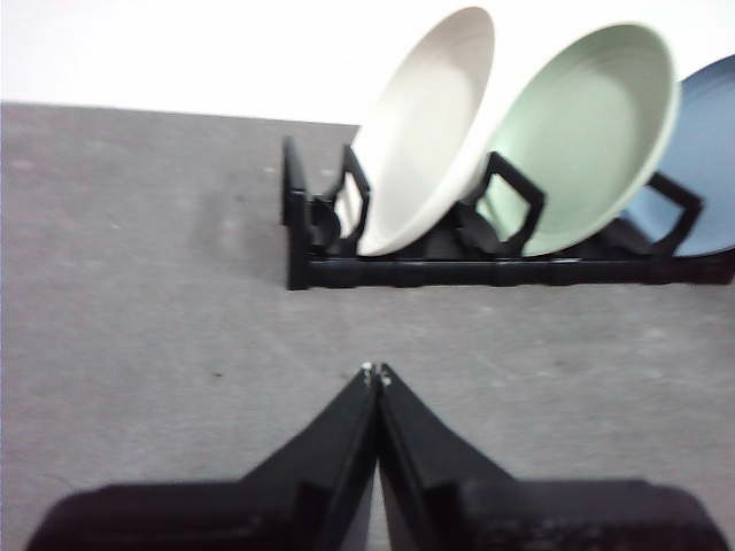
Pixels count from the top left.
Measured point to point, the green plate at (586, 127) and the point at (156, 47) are 52.5 centimetres apart.
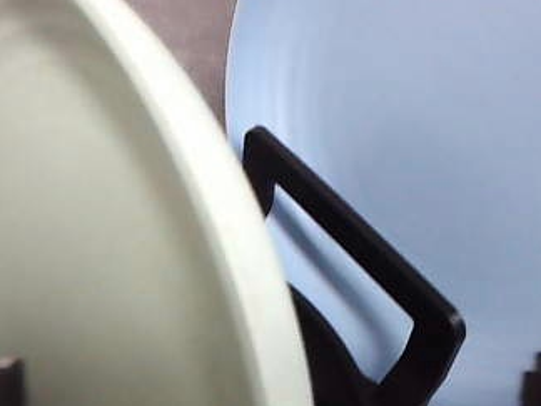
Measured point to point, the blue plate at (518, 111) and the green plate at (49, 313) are 15.4 centimetres apart.
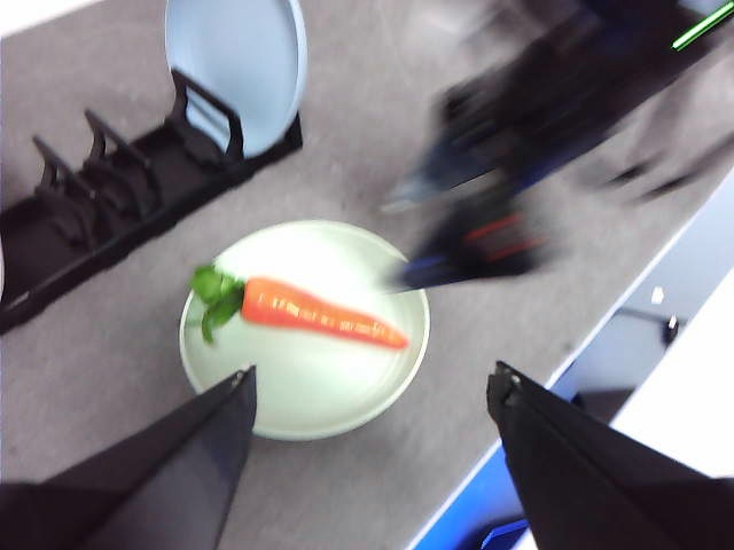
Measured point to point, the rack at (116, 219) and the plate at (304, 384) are 24.0 centimetres apart.
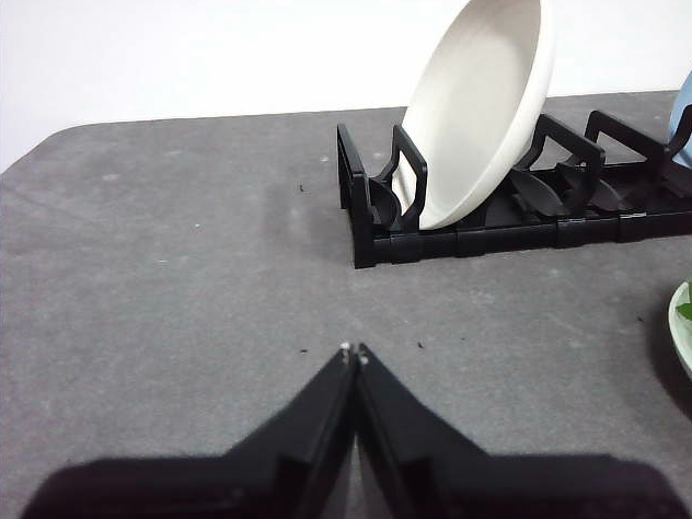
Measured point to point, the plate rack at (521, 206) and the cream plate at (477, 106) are 9.8 centimetres apart.
